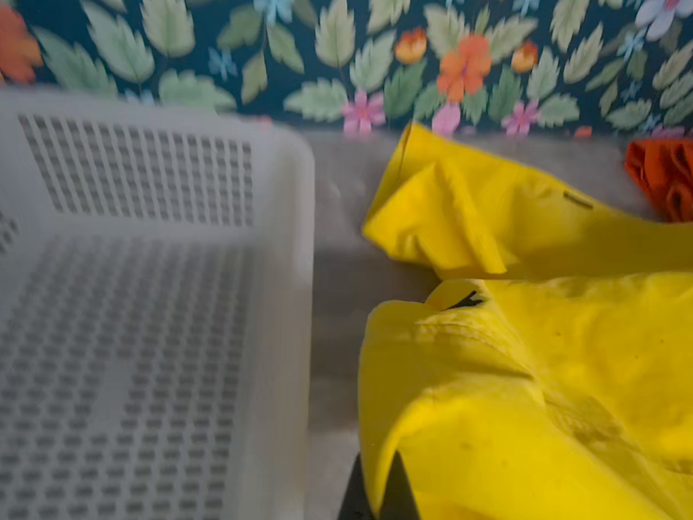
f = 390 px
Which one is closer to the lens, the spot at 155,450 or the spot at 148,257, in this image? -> spot at 155,450
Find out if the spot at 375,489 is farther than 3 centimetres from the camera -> yes
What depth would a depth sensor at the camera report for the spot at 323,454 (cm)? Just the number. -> 29.5
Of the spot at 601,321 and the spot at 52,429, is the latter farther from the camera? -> yes
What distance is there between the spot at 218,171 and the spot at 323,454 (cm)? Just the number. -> 22.9
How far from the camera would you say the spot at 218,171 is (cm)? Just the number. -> 33.5
